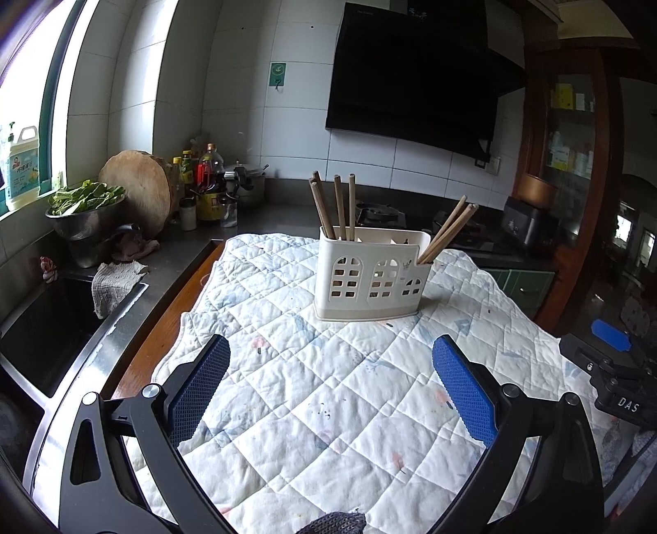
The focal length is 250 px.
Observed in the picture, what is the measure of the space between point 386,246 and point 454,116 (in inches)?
42.18

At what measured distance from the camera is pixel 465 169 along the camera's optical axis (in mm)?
1178

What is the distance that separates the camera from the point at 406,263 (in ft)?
1.253

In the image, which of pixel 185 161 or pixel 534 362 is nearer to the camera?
pixel 534 362

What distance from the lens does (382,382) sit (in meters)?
0.298

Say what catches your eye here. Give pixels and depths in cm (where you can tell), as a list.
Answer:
- sink (49,328)
- table (164,324): 35.2 cm
- round chopping board (137,190): 56.8 cm
- cream utensil holder (369,277): 37.9 cm
- quilted cloth (349,410): 25.8 cm

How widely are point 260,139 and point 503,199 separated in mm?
1426

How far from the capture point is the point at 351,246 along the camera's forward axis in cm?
35.0

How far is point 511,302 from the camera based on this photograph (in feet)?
1.650

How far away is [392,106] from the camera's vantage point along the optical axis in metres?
0.957

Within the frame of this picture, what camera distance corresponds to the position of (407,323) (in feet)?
1.363

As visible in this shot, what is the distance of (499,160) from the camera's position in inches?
45.31

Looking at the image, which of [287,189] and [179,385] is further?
[287,189]

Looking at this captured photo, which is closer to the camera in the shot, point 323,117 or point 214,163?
point 214,163

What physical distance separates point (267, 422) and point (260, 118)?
118.7 cm

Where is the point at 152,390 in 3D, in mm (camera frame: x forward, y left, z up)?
(62, 60, -42)

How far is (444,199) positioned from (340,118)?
68.7 centimetres

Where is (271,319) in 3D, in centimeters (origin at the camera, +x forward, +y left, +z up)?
(39.5, 9.7, -8.6)
